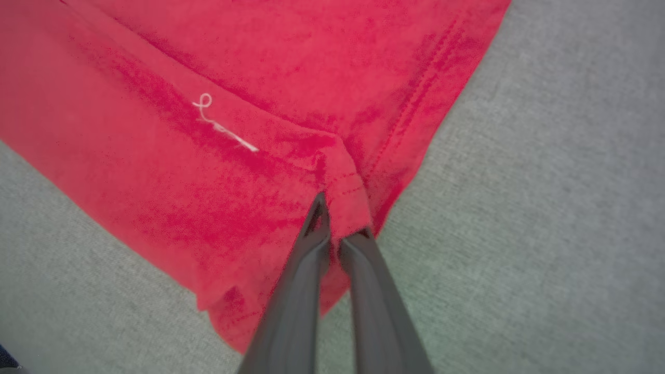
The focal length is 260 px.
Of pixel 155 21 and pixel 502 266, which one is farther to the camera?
pixel 155 21

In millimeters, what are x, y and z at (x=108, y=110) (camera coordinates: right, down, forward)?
(-110, -36, 123)

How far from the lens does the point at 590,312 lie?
0.334 feet

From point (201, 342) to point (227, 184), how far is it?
2.81 inches

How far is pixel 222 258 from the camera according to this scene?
0.366 ft

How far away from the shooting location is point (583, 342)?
3.96 inches

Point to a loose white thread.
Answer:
[223,127]

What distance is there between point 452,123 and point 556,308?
9.0cm

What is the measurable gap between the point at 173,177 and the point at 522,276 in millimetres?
159

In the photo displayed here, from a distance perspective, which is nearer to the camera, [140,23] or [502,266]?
[502,266]

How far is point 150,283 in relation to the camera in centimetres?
11.6

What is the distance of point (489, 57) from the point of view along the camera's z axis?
0.388ft

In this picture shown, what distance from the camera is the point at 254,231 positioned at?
0.112 metres

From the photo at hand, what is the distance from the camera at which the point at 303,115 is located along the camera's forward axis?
0.384 feet

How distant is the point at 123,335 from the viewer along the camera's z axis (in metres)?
0.117

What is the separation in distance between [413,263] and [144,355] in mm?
131

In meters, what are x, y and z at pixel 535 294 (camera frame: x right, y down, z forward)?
(0.086, 0.046, 0.104)
